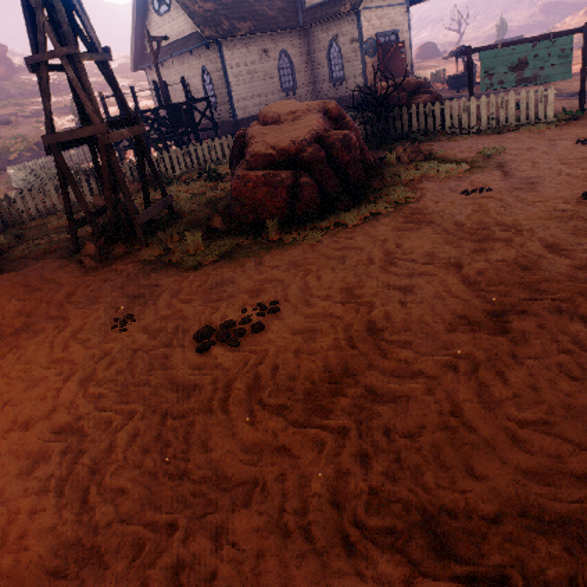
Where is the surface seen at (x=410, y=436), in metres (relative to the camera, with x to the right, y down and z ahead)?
(0.85, 1.04, 3.43)

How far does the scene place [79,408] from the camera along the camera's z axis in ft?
14.3

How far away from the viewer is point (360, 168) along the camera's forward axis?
8.51m

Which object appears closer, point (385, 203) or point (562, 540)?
point (562, 540)

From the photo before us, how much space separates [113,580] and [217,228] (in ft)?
20.9

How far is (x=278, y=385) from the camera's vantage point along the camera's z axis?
419 cm

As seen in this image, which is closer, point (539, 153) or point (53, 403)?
point (53, 403)

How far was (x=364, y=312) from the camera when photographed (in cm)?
508

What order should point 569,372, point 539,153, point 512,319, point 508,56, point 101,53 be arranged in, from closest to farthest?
point 569,372
point 512,319
point 101,53
point 539,153
point 508,56

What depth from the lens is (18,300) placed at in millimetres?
6813

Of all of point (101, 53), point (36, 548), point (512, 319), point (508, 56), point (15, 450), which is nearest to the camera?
point (36, 548)

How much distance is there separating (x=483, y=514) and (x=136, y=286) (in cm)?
572

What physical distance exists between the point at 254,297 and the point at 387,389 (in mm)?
2542

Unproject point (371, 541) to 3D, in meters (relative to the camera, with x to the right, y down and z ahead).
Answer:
(0.45, 1.44, 2.75)

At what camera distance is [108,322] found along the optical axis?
598 cm

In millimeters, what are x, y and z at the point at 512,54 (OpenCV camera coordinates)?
(6370, -6998, 12741)

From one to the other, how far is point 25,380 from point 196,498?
3032mm

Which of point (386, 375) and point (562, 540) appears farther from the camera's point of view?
point (386, 375)

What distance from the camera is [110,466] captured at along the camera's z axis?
3.64m

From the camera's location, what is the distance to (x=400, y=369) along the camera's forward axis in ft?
13.5

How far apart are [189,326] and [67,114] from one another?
41.8m

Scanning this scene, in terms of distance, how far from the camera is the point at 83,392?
465cm

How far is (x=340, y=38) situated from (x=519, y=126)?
1450 cm
